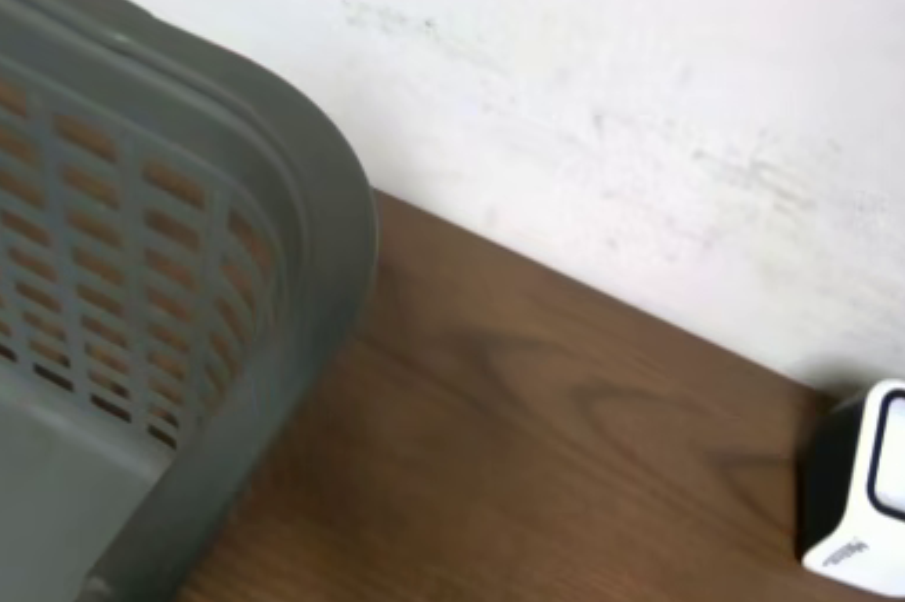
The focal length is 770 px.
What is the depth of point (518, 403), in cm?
53.2
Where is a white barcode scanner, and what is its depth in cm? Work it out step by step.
Position in the image: (889, 469)
Endpoints: (874, 591), (904, 382)
Span in pixels = √((904 - 874)² + (591 - 382)²) = 211 px
Actual span ≈ 14.2 cm
Distance = focal length × actual span / span in pixels = 770 × 14.2 / 211 = 51.8 cm
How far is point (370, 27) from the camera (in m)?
0.50
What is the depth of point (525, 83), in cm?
48.8
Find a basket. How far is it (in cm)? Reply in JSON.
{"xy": [12, 215], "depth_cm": 32.2}
